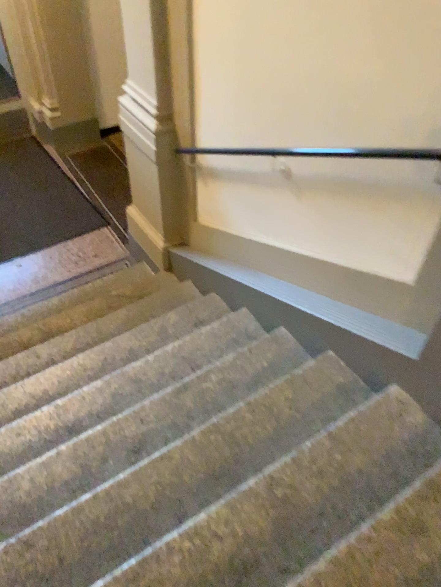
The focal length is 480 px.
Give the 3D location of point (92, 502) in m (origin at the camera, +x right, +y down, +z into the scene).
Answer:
(-0.47, 0.79, 1.77)

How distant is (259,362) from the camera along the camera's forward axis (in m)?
2.39

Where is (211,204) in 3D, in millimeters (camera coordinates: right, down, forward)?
(-52, -528, 3062)

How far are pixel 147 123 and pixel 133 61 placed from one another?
37 cm

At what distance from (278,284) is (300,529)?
130 cm

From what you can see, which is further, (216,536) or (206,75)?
(206,75)

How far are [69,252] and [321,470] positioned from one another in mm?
3204

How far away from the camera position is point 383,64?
1.59 meters

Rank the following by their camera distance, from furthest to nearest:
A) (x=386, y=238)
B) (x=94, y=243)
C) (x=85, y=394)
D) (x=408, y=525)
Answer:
1. (x=94, y=243)
2. (x=85, y=394)
3. (x=386, y=238)
4. (x=408, y=525)

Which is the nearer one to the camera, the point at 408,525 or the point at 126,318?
the point at 408,525

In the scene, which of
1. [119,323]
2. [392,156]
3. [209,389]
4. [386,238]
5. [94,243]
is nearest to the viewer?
[392,156]

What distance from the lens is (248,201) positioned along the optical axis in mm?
2688

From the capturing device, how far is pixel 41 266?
410 cm

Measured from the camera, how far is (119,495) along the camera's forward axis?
1.80 m

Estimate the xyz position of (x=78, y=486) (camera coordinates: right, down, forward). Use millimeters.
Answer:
(-552, 777, 1887)

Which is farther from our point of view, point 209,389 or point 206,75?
point 206,75

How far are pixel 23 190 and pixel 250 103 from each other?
11.0ft

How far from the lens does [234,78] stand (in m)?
2.32

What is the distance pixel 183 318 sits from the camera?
296 centimetres

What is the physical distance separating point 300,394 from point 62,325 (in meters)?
1.88

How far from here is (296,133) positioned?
6.84 ft

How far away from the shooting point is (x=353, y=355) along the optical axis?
6.86 ft

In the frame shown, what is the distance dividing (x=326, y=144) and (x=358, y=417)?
42.8 inches
